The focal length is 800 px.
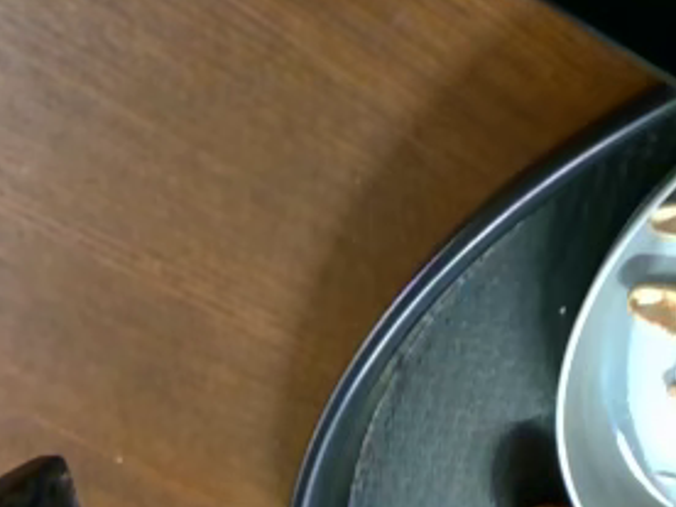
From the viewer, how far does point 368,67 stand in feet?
0.589

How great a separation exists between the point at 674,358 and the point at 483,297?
0.053 metres

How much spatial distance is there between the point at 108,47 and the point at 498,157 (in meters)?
0.091

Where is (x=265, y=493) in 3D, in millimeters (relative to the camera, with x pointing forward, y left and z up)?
(246, 20, -71)

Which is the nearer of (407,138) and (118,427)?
(407,138)

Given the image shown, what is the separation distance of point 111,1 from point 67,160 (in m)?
0.041

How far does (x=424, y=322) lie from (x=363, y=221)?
0.106 feet

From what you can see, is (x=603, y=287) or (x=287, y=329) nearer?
(x=603, y=287)

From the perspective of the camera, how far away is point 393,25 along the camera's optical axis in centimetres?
17.4

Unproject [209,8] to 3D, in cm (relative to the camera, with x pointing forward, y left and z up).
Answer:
(17.9, 2.7, 5.4)

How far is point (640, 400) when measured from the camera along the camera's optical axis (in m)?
0.206

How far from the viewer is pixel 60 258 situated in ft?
0.705

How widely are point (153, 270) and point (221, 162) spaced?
3.6 centimetres

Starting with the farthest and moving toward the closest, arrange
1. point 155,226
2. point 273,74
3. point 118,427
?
point 118,427
point 155,226
point 273,74

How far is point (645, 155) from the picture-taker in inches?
6.67

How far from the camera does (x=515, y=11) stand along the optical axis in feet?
0.554

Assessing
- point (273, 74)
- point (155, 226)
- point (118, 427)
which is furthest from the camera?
point (118, 427)

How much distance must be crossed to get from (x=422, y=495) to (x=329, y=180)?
4.09 inches

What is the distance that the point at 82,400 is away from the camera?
236 millimetres

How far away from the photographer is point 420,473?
0.772ft

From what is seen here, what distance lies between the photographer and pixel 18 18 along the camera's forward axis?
18.6 cm

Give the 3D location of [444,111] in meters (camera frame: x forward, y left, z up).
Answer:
(0.182, -0.025, 0.033)

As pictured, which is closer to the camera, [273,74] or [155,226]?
[273,74]
